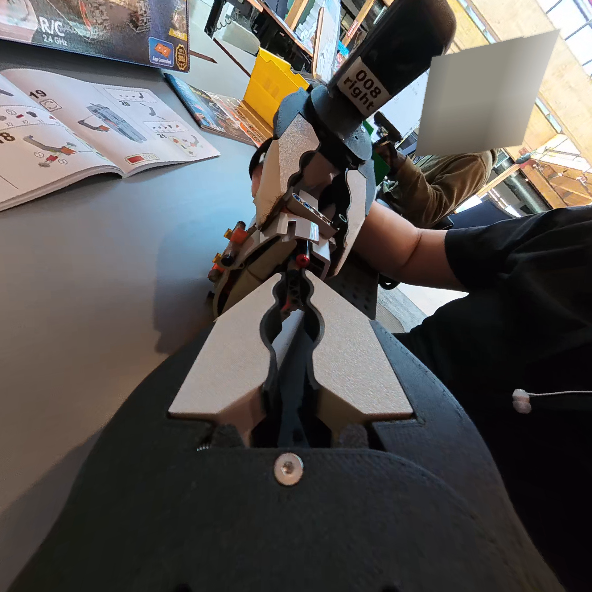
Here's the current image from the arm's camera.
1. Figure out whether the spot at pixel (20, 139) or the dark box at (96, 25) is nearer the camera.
The spot at pixel (20, 139), I think.
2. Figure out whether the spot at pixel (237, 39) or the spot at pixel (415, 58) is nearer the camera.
The spot at pixel (415, 58), I think.
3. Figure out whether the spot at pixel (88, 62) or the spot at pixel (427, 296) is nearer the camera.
The spot at pixel (88, 62), I think.
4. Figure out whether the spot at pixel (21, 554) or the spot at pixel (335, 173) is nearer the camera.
The spot at pixel (21, 554), I think.
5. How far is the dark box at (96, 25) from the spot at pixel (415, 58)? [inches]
Close to 13.6 inches.
